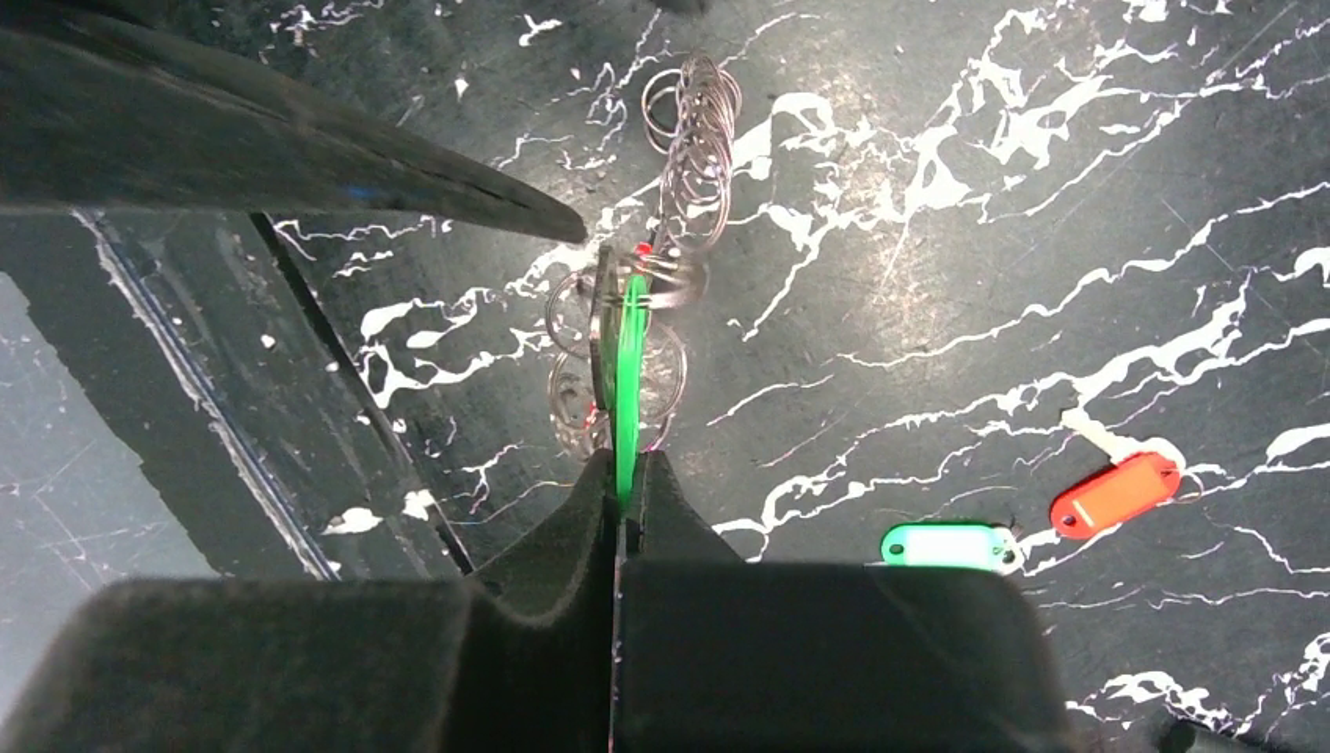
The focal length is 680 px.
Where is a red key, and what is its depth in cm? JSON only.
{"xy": [1106, 501], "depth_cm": 26.8}
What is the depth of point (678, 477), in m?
0.288
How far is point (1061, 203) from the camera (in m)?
0.238
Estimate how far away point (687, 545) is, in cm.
8.9
